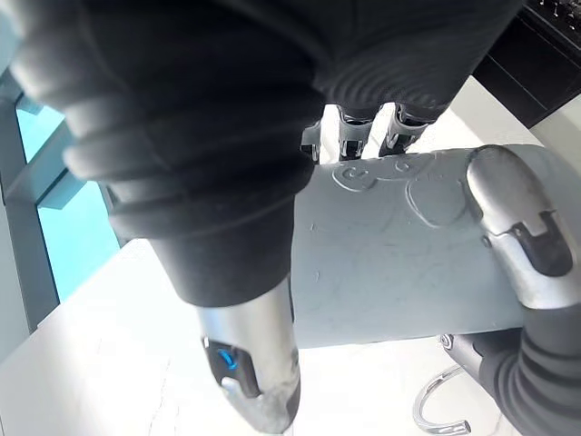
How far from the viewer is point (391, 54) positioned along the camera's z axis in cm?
6.5

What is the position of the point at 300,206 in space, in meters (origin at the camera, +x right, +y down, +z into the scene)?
(0.005, -0.008, 0.091)

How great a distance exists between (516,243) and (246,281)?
2.81 inches

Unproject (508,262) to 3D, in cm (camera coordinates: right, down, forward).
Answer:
(6.2, 0.9, 7.5)

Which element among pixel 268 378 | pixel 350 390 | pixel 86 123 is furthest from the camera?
pixel 350 390

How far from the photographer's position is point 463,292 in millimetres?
85

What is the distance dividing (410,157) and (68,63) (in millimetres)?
84

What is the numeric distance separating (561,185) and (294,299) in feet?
0.310

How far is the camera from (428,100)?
3.33 inches

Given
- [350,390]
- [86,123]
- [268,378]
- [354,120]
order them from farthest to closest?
1. [350,390]
2. [354,120]
3. [268,378]
4. [86,123]

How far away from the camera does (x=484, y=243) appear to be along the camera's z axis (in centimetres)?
8.0

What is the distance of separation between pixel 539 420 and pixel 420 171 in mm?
70

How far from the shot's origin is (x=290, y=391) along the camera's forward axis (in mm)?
76

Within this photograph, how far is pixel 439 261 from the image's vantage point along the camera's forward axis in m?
0.083

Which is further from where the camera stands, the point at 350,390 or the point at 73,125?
the point at 350,390

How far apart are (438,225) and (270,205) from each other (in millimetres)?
56

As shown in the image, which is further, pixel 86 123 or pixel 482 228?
pixel 482 228

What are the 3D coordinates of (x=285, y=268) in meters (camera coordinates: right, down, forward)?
(0.001, 0.010, 0.068)

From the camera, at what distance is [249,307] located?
2.54 inches

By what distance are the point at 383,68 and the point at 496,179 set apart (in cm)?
4.4

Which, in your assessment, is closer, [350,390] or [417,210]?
[417,210]

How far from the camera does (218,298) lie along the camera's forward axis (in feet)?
0.200

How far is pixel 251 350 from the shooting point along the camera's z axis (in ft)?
0.222
